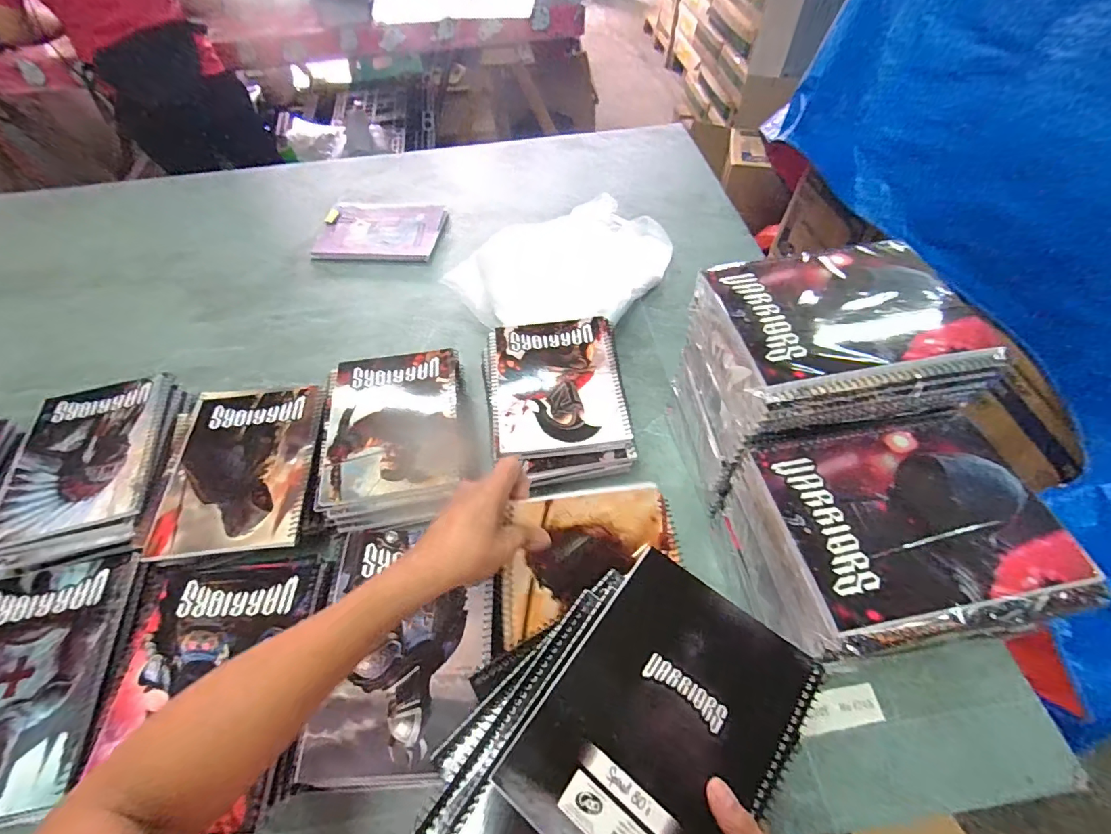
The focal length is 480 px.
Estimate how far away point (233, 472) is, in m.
0.530
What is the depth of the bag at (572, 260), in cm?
77.7
